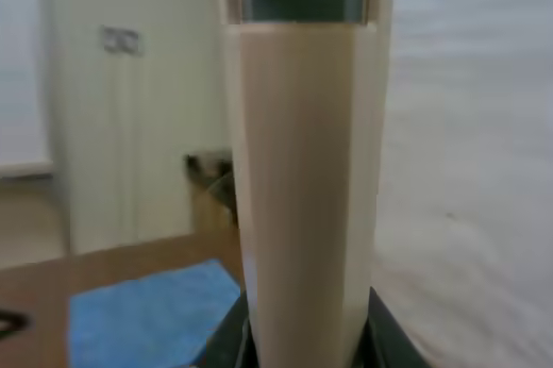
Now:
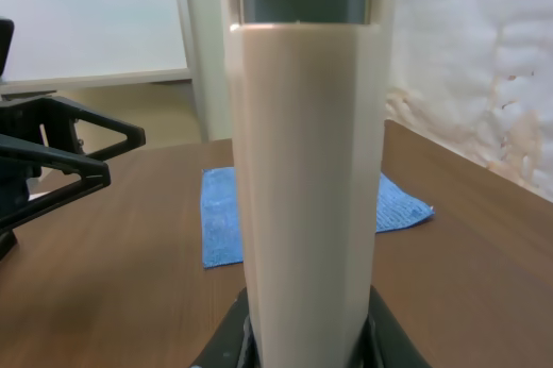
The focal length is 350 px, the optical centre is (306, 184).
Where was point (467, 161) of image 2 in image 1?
hidden
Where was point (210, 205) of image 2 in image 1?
[79, 341]
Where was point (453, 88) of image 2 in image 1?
hidden
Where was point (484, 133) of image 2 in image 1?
hidden
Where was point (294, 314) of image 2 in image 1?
moved
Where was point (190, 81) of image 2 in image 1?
[50, 176]
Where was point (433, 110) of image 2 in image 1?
hidden
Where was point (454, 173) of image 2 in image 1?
hidden
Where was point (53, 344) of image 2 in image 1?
out of view
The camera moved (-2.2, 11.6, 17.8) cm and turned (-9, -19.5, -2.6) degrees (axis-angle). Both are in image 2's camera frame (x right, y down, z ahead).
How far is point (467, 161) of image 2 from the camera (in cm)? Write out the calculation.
In image 1: hidden, so can't triangulate
Estimated depth: about 66.1 cm
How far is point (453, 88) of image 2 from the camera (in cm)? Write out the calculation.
In image 1: hidden, so can't triangulate
Estimated depth: about 68.3 cm
